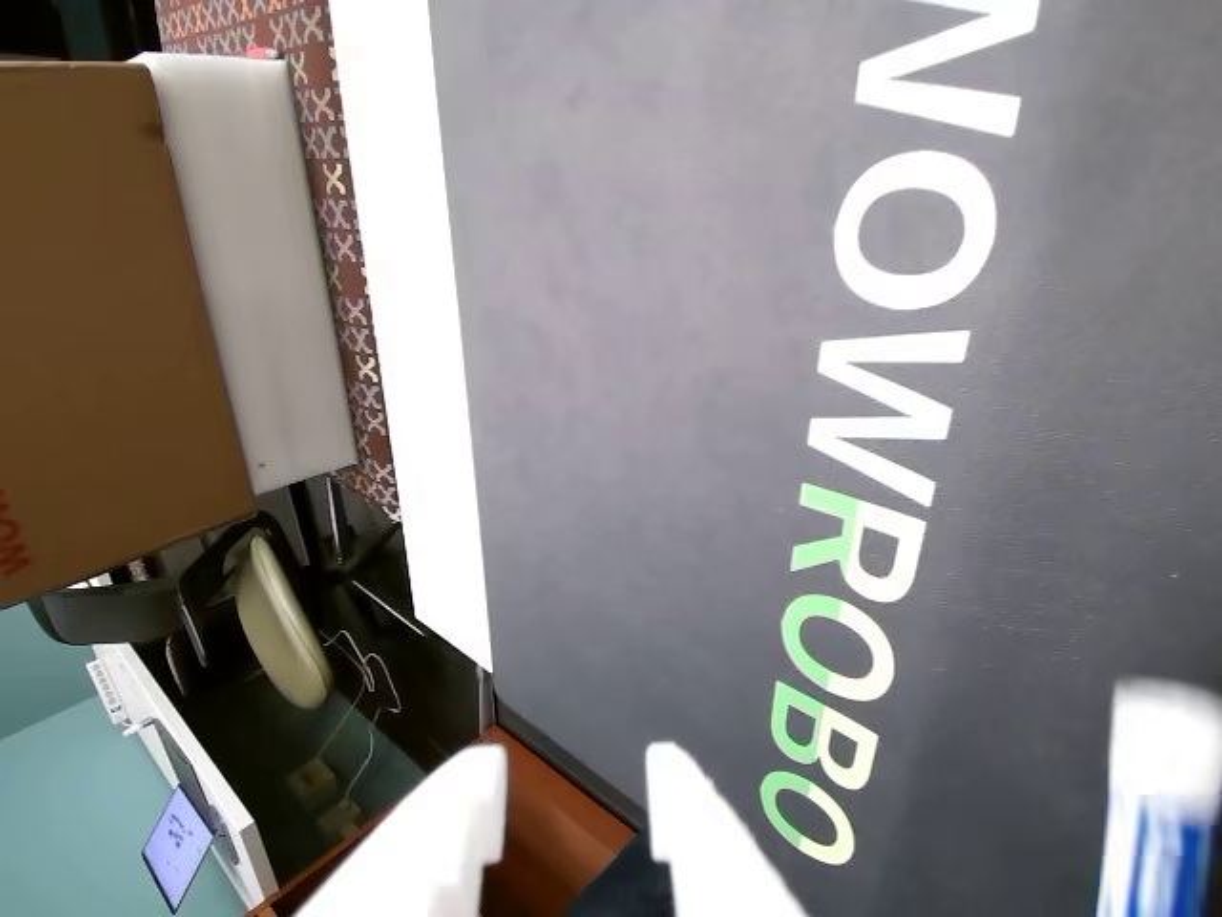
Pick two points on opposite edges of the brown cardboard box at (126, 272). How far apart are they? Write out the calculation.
Real span ~ 42.8 cm
Endpoints: (126, 65), (126, 558)
Span in the image = 558 - 65 = 493 px
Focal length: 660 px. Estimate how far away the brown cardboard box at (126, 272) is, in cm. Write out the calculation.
Distance = focal length * real span / span in the image = 660 * 42.8 / 493 = 57.3 cm
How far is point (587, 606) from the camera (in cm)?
32.1
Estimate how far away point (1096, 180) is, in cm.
14.4
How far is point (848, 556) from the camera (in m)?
0.215
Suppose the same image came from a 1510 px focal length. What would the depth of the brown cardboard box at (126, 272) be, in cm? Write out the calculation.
Distance = focal length * real span / span in the image = 1510 * 42.8 / 493 = 131.1 cm
